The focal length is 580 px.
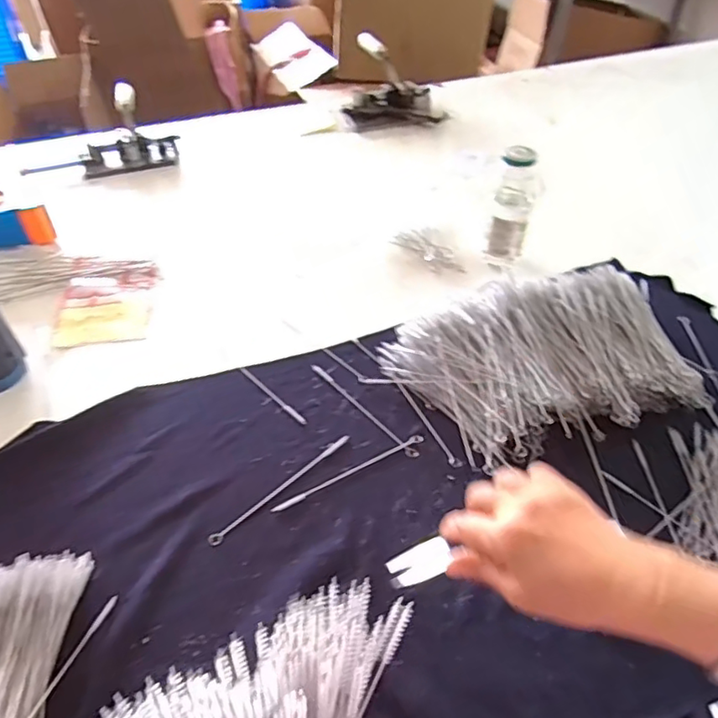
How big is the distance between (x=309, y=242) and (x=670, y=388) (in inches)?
20.39

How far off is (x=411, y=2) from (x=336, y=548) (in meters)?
1.741

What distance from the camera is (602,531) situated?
13.71 inches

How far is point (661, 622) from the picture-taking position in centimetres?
30.6

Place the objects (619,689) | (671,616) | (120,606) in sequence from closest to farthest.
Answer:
(671,616) → (619,689) → (120,606)

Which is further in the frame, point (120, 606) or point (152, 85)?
point (152, 85)

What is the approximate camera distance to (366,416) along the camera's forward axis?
0.630 meters

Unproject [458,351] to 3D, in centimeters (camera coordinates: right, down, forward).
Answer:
(11.2, -0.9, 65.1)

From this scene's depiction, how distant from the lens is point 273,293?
2.554 feet

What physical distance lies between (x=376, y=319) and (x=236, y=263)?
0.230 m

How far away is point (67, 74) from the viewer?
1941 millimetres

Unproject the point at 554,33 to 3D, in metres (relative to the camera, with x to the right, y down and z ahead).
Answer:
(0.666, -1.114, 1.971)

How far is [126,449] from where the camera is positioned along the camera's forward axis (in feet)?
1.962

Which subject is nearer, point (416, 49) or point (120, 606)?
point (120, 606)

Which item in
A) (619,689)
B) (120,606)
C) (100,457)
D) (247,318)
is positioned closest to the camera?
(619,689)

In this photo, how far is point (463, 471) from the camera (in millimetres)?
577

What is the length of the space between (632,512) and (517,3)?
2.120 m

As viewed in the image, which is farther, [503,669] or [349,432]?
[349,432]

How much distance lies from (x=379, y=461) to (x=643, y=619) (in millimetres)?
317

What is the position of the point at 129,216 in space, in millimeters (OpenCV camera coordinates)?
(-371, -230, 933)

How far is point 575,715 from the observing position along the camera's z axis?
0.429 metres

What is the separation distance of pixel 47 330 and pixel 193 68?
4.986 feet

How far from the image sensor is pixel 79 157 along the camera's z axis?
0.989 metres
